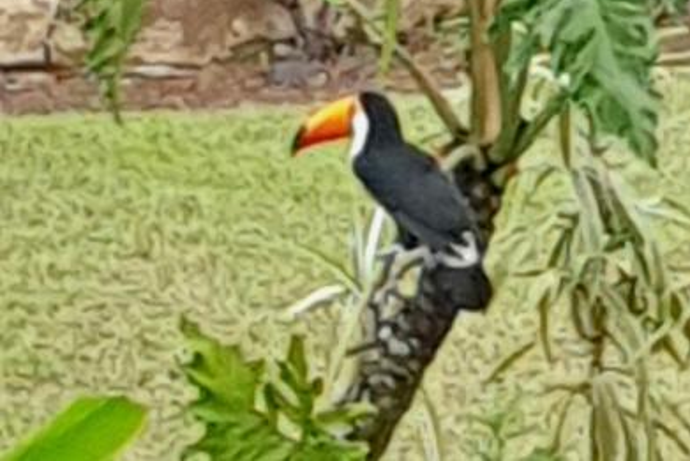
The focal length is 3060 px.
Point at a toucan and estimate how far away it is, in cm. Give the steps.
Position in the image: (408, 193)
Edge pixels: (336, 101), (489, 299)
Apparent size = sqrt((489 - 336)^2 + (299 - 101)^2) = 250 px
Actual size: about 37.6 cm
Distance from the camera = focal length * actual size / apparent size = 3060 * 37.6 / 250 = 460.2 cm
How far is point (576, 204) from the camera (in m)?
4.615
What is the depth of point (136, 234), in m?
4.811
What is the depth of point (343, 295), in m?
4.685
